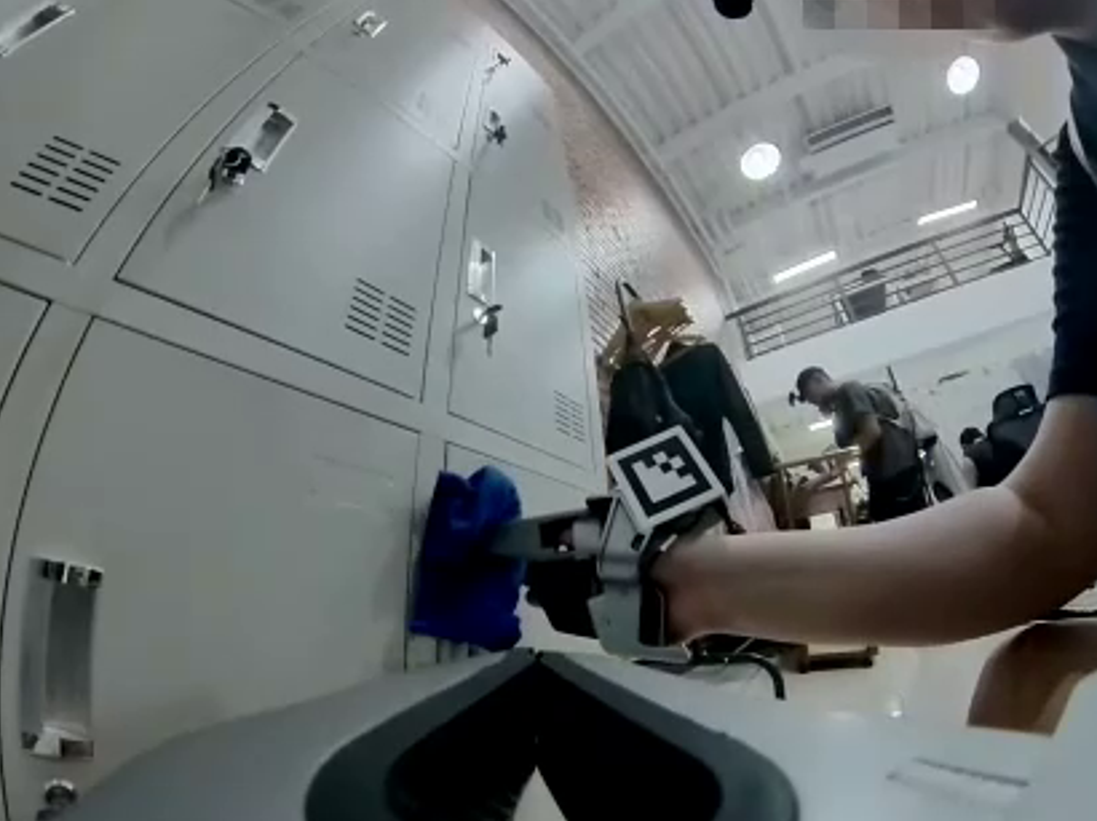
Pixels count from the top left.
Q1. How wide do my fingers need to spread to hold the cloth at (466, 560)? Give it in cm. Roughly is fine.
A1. 8 centimetres.

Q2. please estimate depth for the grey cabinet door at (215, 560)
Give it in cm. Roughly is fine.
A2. 20 centimetres.

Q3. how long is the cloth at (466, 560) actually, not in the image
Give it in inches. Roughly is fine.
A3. 6 inches.

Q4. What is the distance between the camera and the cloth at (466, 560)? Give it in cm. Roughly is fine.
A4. 31 centimetres.

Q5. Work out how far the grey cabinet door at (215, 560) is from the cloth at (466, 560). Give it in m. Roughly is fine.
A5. 0.18 metres.

